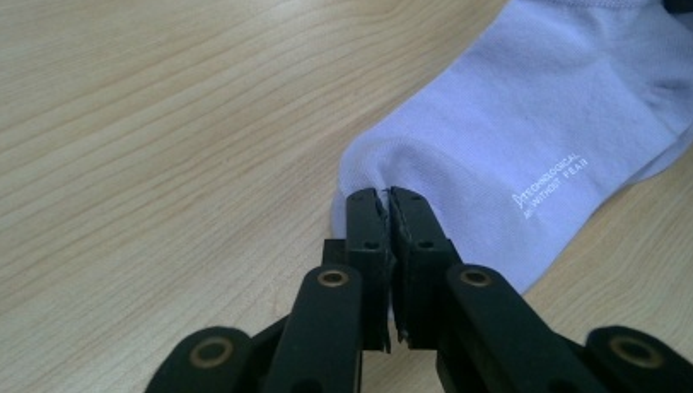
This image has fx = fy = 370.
Prompt: Depth of the pale sock at pixel 529,139 from the viewer, in meters? Digits only.
Response: 0.158

Prompt: Would you say the point at 357,110 is behind the point at 118,245, depth-wise, from the camera's view?
Response: Yes

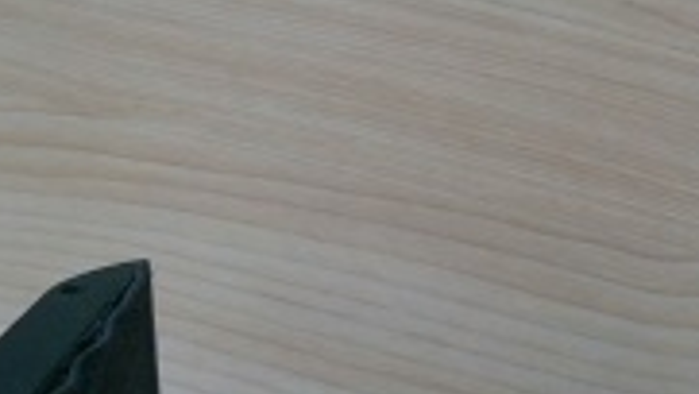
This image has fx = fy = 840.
Prompt: Depth of the point at 368,152 from the viewer, in meters? Digits only.
Response: 0.219

